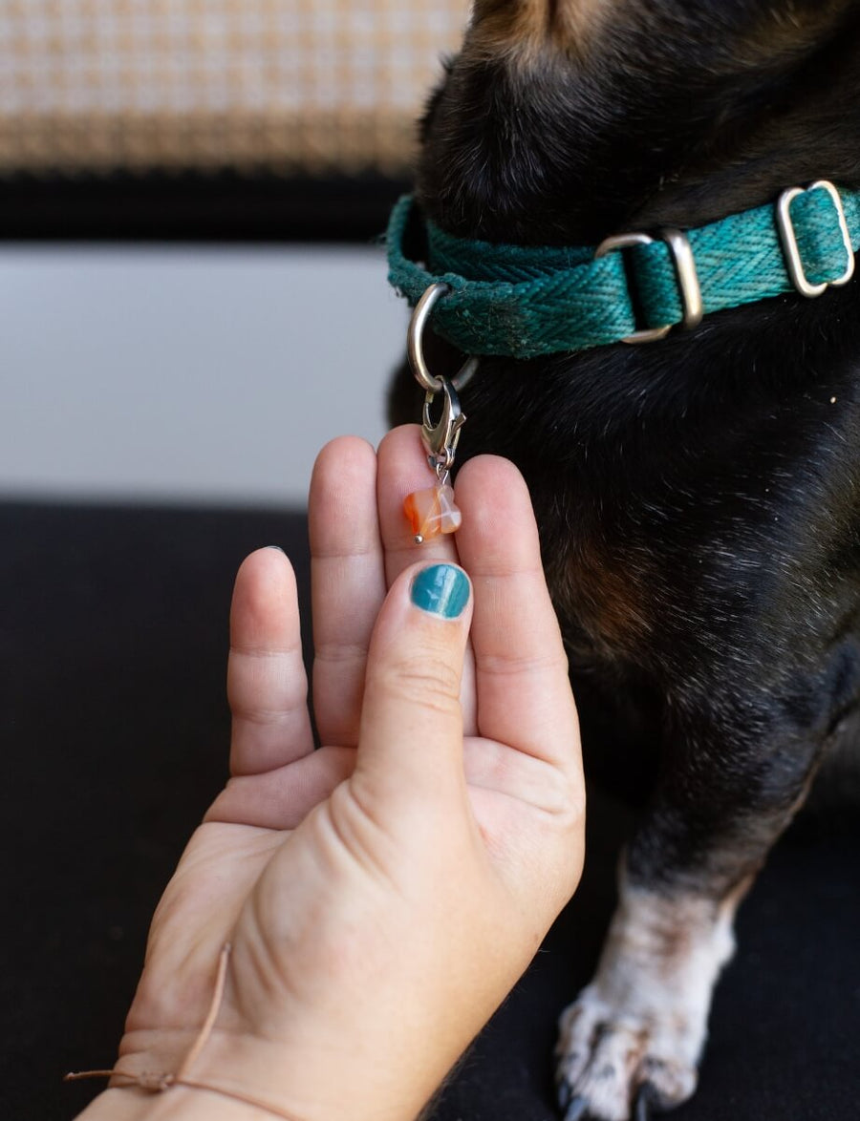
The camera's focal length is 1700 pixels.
1. How far does the metal slider buckle near (680, 274) sit from the silver lobster clasp near (441, 430)? Round it. Reply in plain English.
Somewhere around 0.06 meters.
2. Depth estimate for the pet charm near (435, 433), please. Round it. Reply in plain English.
Estimated at 0.39 meters.
3. Judging from the image, how far is the pet charm near (435, 433) from the jump ring near (419, 346)? Round it. Reply in plain English.
Estimated: 0.02 meters.
4. So how far away from us is the jump ring near (419, 346) in this picture? Round it. Reply in plain English.
It's 0.38 meters away.
5. is the silver lobster clasp near (441, 430) further away than 0.23 meters from cam
Yes
